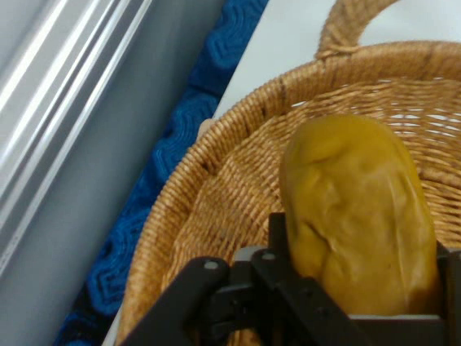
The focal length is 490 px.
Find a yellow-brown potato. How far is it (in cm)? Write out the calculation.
Location: (357, 215)
Endpoints: (286, 229), (429, 207)
Size in the image = sqrt((429 - 286)^2 + (229 - 207)^2) = 145 px
Actual size: about 4.1 cm
Depth = focal length * actual size / size in the image = 490 * 4.1 / 145 = 13.9 cm
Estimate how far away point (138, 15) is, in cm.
48.3
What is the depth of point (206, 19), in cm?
64.4
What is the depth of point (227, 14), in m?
0.652
